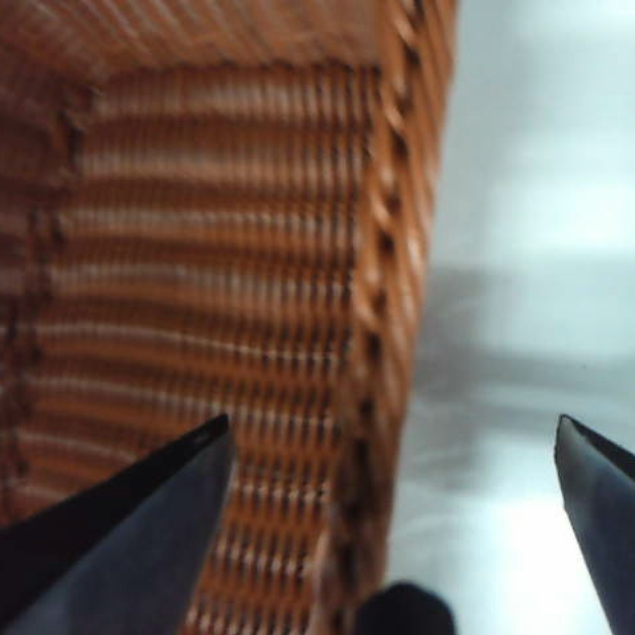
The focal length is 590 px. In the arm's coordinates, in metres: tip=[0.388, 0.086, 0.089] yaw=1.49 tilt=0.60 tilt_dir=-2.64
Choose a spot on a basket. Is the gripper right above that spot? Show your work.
Basket: at (201, 177)
Spot straight below the gripper: (471, 436)
Gap right in the image ≈ -0.094 m
Gap up in the image ≈ 0.089 m
Image right, in the arm's axes = (cos(yaw), sin(yaw)) = (cos(1.49), sin(1.49)) = (0.081, 0.997)
Image up, in the arm's axes = (-sin(yaw), cos(yaw)) = (-0.997, 0.081)
Move = gap right × image right + gap up × image up = -0.094 × (0.081, 0.997) + 0.089 × (-0.997, 0.081) = (-0.096, -0.087) m
New position = tip + move = (0.388, 0.086) + (-0.096, -0.087) = (0.292, -0.001) m
Distance to move = √((-0.096)² + (-0.087)²) = 0.130 m
Lined up (within 0.02 m)? 0.130 ≥ 0.02, so no
